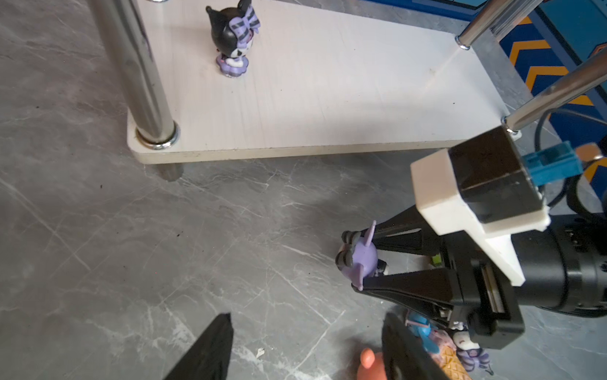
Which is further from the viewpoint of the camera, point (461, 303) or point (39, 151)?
point (39, 151)

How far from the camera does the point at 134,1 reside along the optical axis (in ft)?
0.378

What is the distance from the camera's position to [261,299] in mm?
238

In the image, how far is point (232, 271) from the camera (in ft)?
0.786

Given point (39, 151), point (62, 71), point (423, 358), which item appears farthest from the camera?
point (62, 71)

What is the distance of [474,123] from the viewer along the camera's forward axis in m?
0.340

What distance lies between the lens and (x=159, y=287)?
0.218m

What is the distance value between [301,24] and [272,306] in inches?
12.02

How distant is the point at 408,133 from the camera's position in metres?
0.291

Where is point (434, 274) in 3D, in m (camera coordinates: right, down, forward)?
(0.090, 0.054, 0.169)

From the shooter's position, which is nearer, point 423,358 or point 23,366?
point 423,358

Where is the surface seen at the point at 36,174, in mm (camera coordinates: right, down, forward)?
(-236, -13, 220)

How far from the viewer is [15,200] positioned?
20.9 cm

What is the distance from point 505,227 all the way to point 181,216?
0.251 metres

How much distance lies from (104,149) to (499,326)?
344mm

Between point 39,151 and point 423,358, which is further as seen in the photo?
point 39,151

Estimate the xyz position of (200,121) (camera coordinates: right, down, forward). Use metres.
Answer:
(-0.089, -0.056, 0.215)

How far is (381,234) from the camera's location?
0.210 meters

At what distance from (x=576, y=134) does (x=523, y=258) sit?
66.8cm

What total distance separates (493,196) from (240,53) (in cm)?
20.8

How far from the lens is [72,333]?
7.51 inches

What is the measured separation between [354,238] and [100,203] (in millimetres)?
229

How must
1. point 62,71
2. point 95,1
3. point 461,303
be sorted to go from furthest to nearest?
point 62,71 > point 461,303 > point 95,1
